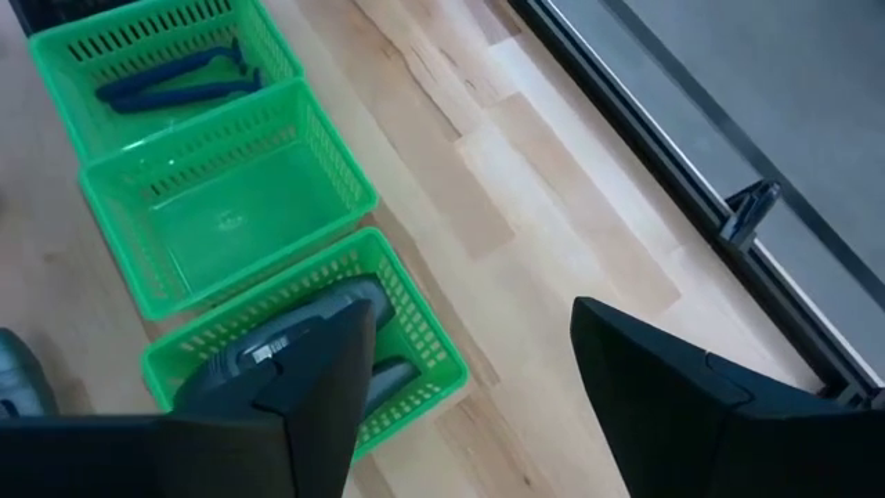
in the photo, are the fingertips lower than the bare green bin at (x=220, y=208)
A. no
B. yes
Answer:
B. yes
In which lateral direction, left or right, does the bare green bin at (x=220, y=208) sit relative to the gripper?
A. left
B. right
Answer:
A. left
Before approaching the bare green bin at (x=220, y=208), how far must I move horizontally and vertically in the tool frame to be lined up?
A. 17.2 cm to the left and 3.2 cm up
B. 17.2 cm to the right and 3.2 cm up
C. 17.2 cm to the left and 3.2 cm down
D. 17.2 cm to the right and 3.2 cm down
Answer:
C. 17.2 cm to the left and 3.2 cm down
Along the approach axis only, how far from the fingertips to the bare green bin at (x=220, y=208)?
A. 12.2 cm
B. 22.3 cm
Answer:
B. 22.3 cm
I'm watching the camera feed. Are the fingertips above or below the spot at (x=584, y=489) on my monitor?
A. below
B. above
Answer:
B. above
